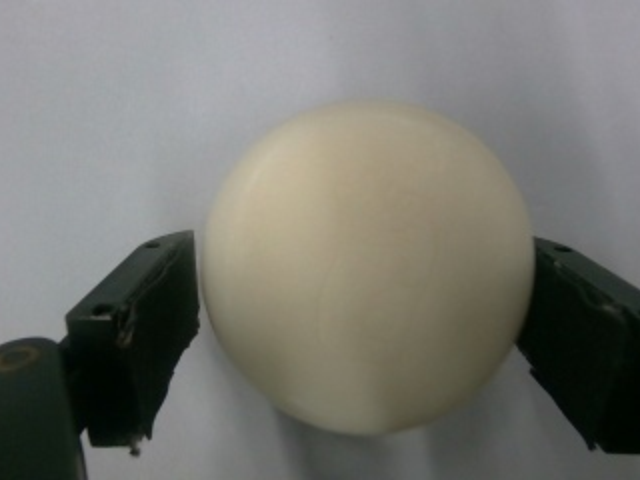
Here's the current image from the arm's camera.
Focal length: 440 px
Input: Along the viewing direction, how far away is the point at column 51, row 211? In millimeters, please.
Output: 114mm
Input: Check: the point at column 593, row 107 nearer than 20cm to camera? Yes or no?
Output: yes
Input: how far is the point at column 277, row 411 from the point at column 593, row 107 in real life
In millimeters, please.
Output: 119mm
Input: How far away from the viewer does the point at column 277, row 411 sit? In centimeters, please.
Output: 11.7cm
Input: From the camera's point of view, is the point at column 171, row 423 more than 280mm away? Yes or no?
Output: no
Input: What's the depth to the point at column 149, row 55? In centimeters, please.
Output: 11.4cm
